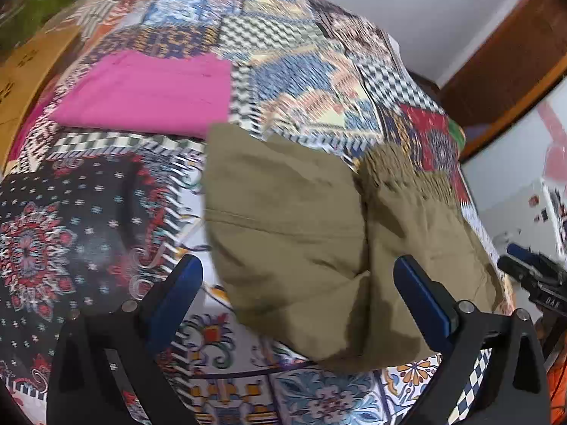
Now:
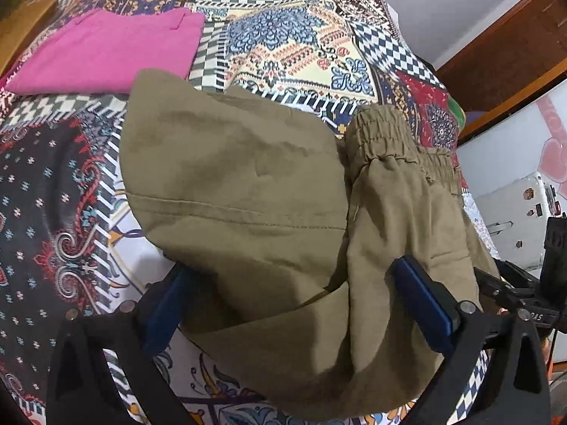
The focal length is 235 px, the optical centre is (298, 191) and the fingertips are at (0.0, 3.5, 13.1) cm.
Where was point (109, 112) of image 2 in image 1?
[164, 150]
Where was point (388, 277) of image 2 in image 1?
[393, 273]
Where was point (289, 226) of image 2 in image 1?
[323, 236]
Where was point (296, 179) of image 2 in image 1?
[326, 203]
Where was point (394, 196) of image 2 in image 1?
[398, 210]
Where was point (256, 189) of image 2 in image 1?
[299, 211]
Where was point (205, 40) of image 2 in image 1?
[235, 85]
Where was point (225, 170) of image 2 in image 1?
[277, 197]
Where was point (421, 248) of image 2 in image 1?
[422, 247]
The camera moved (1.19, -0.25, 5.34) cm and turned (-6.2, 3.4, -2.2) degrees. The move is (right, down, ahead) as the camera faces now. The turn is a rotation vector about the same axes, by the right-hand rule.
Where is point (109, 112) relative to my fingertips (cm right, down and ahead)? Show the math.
Match in image 1: (164, 150)
Lens distortion: too large to triangulate
Depth by eye: about 13.9 cm
Right of the camera: about -15.7 cm
Down from the camera: about -6.6 cm
From the fingertips = (right, down, depth) - fingertips = (-15.7, -6.6, 13.9) - (0.0, 3.5, 13.1) = (-15.7, -10.1, 0.8) cm
Between the fingers? no
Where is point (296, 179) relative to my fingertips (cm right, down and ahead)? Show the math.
Match in image 1: (326, 203)
Lens distortion: small
Corrected for the turn = (326, 203) rotated by (6.2, -3.4, 2.2) degrees = (312, 178)
Parallax in x = 312 - 296 = 16 px
Pixels from centre = 312 - 298 = 14 px
Depth = (focal length * move right - pixels from centre * move ahead) / parallax = (235 * 1.19 - 14 * 5.34) / 16 = (279.65 - 74.76) / 16 = 204.89 / 16 = 12.8 cm
Right of the camera = (x - centre x) * depth / focal length = (296 - 298) * 12.8 / 235 = -0.1 cm
Down from the camera = (y - centre y) * depth / focal length = (179 - 191) * 12.8 / 235 = -0.7 cm
From the fingertips = (right, down, depth) - fingertips = (-0.1, -0.7, 12.8) - (0.0, 3.5, 13.1) = (-0.1, -4.2, -0.3) cm
Between the fingers? no
